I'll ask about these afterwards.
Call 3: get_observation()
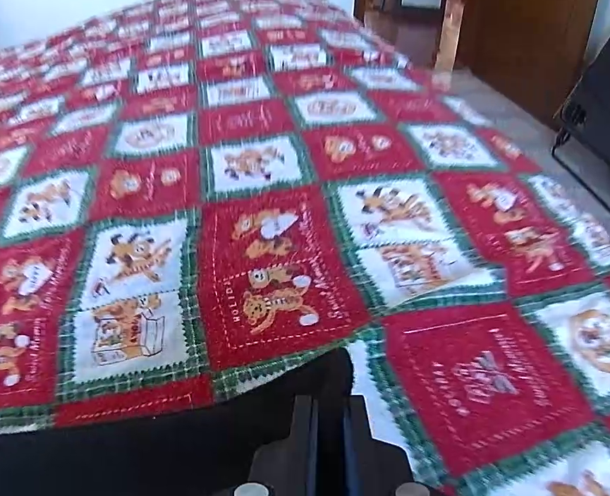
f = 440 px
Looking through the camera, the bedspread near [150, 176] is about 370 millimetres away.
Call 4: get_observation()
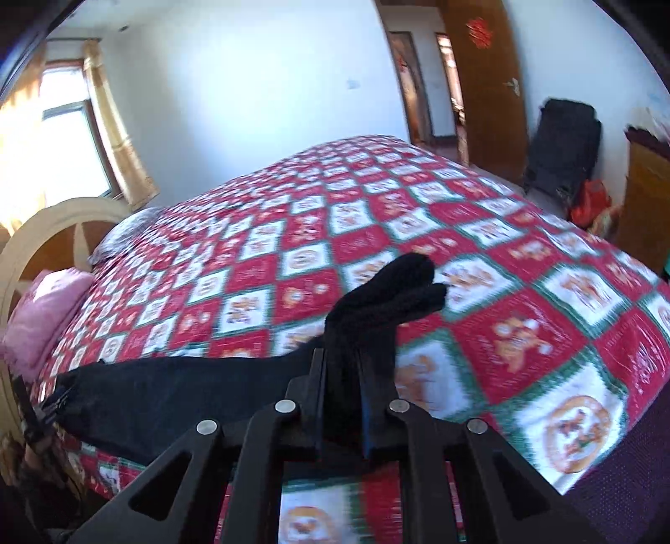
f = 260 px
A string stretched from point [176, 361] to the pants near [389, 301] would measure 304 millimetres.
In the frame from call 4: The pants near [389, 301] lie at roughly 140 millimetres from the camera.
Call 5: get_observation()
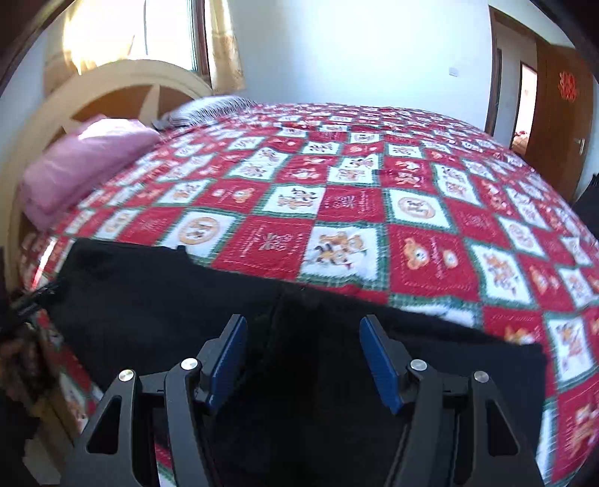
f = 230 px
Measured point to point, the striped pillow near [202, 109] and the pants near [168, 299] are 1257 millimetres apart.
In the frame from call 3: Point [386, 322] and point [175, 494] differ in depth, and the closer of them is point [175, 494].
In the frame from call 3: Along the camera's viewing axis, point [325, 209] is 329 millimetres out.
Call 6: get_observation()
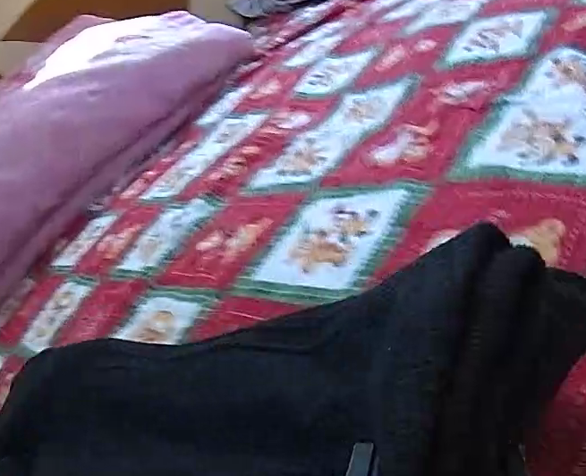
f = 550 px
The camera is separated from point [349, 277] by 257 millimetres.
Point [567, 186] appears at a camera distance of 234 millimetres.
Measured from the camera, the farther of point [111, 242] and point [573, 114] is point [111, 242].
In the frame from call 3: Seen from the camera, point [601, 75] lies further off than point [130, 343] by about 1153 millimetres.
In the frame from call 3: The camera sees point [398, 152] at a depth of 390 millimetres.
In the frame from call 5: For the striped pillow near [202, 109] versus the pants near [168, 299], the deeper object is the striped pillow.
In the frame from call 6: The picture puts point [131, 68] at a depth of 727 millimetres.
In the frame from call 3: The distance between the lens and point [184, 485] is 164 millimetres.
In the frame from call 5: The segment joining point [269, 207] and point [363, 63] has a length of 2216 millimetres.
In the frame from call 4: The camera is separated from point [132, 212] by 1481 millimetres.
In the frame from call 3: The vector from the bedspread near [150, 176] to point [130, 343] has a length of 179 millimetres.
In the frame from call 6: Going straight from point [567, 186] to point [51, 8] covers 1114 millimetres.
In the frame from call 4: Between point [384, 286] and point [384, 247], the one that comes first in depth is point [384, 286].
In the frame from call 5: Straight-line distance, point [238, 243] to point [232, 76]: 1870 millimetres.
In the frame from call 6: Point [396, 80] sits 455 millimetres from the camera.
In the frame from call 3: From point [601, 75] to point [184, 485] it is 1965 millimetres.
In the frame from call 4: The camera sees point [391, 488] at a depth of 124 millimetres.
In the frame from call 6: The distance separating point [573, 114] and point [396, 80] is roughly 200 millimetres.
